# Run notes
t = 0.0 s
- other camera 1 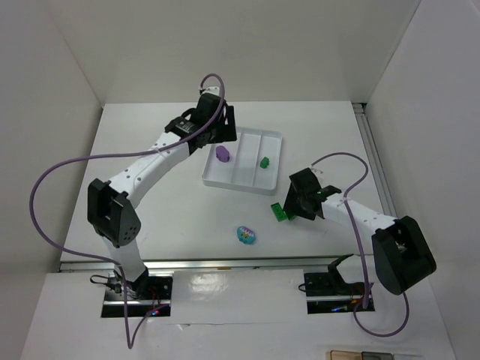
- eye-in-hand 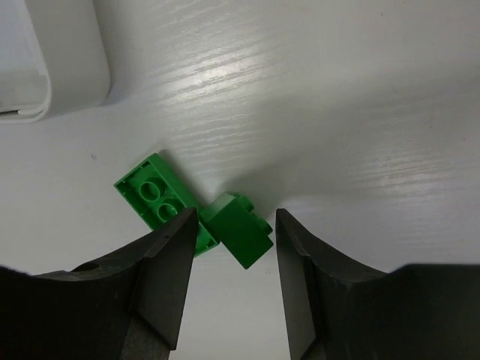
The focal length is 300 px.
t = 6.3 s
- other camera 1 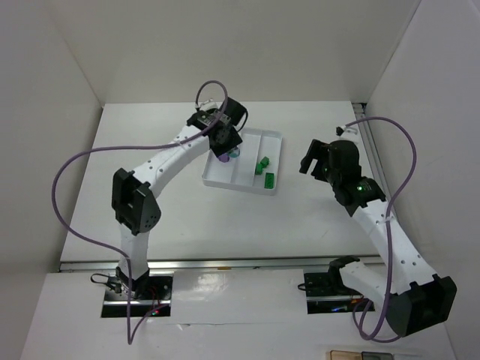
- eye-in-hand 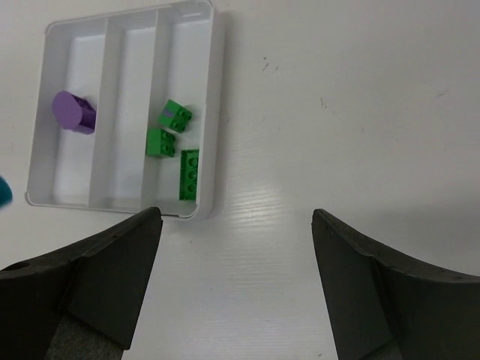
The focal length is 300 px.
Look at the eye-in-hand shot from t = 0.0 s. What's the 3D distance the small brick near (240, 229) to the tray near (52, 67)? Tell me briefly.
Close to 0.106 meters.
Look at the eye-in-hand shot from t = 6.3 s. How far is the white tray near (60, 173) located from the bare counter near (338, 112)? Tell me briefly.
Approximately 0.401 meters.
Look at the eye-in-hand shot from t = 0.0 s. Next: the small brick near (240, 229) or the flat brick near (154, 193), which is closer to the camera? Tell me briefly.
the small brick
